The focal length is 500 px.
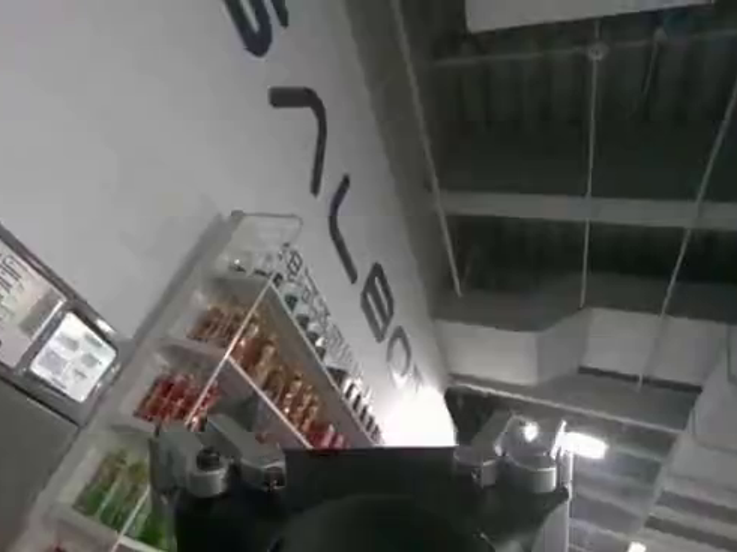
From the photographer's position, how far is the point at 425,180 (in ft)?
13.872

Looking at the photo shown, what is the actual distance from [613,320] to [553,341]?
1.936ft

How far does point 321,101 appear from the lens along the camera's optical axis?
8.734 ft

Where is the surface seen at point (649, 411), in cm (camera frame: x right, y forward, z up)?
(315.8, 578.4, -153.5)

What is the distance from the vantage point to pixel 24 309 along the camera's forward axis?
1.832ft

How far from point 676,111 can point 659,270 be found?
5.591 ft

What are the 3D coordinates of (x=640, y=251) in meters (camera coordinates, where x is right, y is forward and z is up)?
(2.422, 4.616, 0.220)

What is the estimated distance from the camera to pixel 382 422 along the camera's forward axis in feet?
14.476

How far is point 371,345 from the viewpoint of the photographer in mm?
3890

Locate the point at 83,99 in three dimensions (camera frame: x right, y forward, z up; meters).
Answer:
(-0.872, 1.458, 0.539)

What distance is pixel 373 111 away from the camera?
3.212 m

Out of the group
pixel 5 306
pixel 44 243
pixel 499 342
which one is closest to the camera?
pixel 5 306

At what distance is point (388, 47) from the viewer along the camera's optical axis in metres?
3.231

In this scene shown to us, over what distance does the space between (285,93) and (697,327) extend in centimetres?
418.7

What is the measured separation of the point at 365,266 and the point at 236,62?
1.801 m

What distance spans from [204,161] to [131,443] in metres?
1.095

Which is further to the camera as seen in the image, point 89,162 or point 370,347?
point 370,347

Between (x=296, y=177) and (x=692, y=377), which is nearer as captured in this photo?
(x=296, y=177)

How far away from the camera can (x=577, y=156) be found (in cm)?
380.6

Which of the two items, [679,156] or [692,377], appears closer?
[679,156]

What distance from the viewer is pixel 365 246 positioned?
349.2 cm

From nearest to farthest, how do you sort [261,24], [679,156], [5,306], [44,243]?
[5,306]
[44,243]
[261,24]
[679,156]

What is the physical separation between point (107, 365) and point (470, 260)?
4.779 metres
